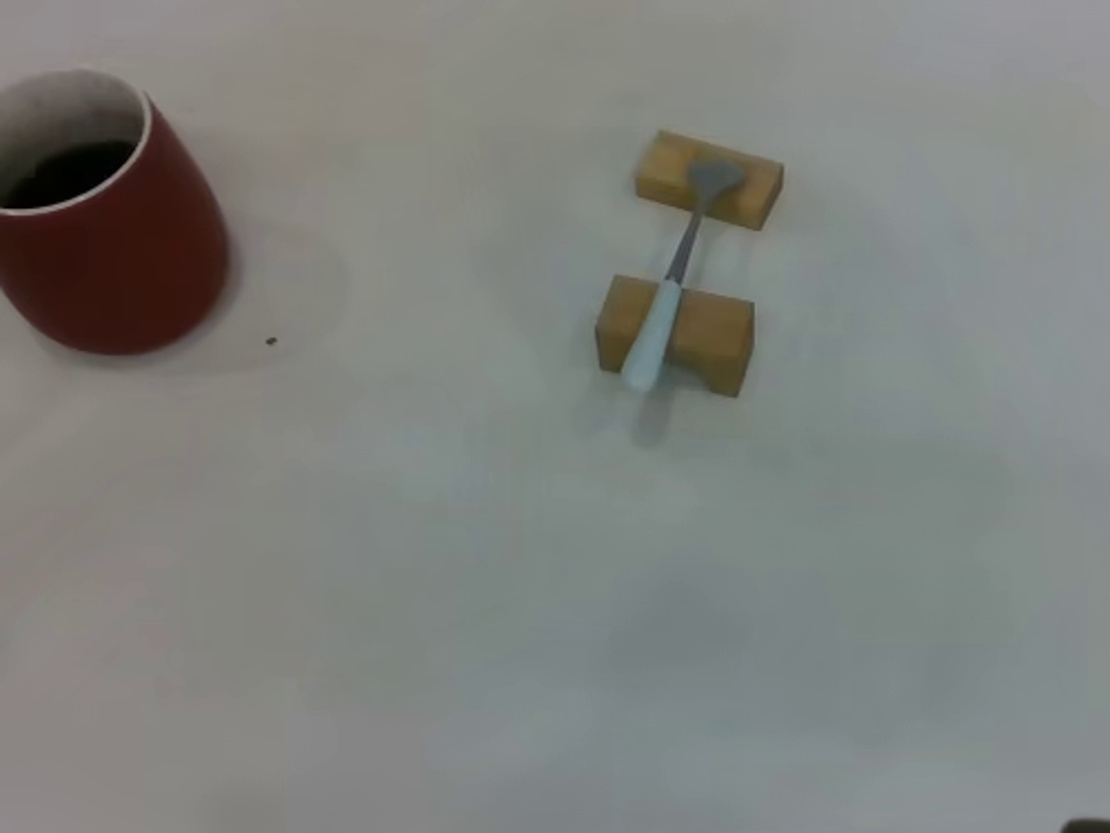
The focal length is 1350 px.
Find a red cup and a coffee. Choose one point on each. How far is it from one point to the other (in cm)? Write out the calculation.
Red cup: at (112, 267), depth ≈ 53.1 cm
Coffee: at (81, 167), depth ≈ 56.4 cm
Difference in the image plane ≈ 5.5 cm
Depth difference = 56.4 - 53.1 = 3.3 cm
Straight-line distance = √(difference in the image plane² + depth difference²) = √(5.5² + 3.3²) = 6.4 cm
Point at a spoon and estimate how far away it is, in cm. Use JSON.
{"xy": [713, 176], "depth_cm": 60.7}
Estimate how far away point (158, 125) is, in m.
0.533
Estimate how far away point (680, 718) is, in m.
0.494
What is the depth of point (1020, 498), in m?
0.540
